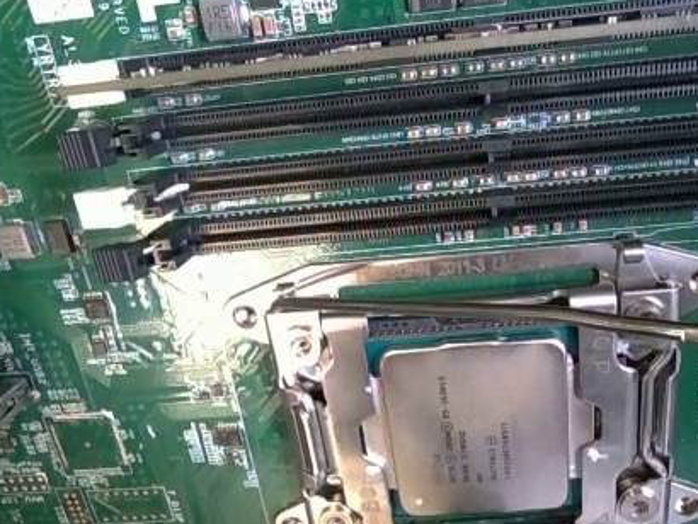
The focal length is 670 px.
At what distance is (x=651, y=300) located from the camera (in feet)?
0.422

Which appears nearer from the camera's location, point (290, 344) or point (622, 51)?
point (622, 51)

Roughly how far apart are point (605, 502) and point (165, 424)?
0.103m

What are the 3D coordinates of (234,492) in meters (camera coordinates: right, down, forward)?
(-0.028, 0.057, 0.163)

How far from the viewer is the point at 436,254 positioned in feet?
0.443

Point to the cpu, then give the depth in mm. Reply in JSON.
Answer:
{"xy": [474, 427], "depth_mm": 139}

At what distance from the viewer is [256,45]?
12.7cm

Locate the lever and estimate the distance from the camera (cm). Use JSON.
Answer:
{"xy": [562, 315], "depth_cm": 13.0}

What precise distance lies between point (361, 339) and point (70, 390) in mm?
72

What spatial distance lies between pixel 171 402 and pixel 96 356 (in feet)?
0.063

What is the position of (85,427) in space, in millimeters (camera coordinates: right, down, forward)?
(-62, 40, 163)

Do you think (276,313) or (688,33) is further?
(276,313)

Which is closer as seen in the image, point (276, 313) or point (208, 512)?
point (276, 313)

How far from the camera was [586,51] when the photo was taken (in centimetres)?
11.8

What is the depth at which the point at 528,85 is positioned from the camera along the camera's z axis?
0.121 m

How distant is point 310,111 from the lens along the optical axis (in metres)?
0.128

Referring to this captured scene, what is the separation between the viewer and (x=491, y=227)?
130 mm

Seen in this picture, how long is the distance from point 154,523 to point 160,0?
0.122m

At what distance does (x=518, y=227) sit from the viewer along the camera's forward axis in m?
0.130
